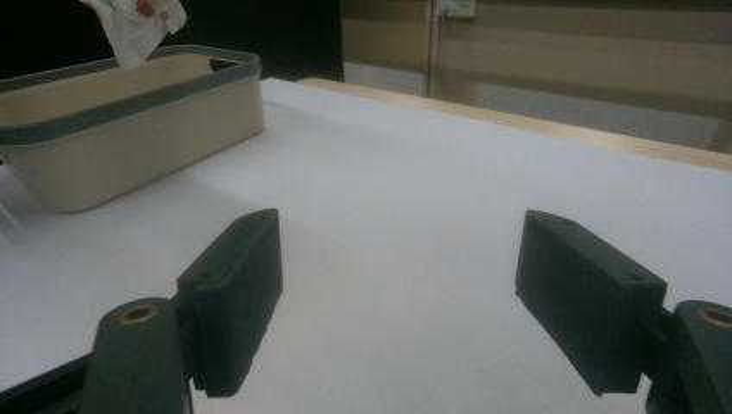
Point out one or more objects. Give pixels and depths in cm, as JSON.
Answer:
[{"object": "cloth", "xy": [137, 26], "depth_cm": 28.6}, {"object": "tub", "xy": [130, 130], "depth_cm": 34.8}]

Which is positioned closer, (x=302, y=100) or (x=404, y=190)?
(x=404, y=190)

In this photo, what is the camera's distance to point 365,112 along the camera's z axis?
1.743 ft

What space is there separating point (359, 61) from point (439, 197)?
191.1cm

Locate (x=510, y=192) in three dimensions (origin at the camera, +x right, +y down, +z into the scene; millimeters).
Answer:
(133, -13, 346)

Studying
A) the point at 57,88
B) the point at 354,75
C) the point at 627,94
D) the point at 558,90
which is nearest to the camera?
the point at 57,88

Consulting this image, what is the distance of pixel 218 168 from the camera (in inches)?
16.07

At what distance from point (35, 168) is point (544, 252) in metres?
0.396

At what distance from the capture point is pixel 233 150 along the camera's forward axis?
44.2cm

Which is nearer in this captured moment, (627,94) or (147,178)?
(147,178)

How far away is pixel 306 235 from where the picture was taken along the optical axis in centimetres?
30.4

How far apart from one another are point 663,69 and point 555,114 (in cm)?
40.7

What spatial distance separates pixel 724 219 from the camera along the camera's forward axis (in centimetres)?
29.7

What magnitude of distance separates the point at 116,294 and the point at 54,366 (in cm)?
5.4

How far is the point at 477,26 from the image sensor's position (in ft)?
5.464

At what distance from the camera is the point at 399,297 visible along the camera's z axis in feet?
0.805

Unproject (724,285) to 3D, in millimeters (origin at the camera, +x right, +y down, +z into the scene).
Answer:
(231, 51, 240)

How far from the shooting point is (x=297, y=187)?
36.8 centimetres
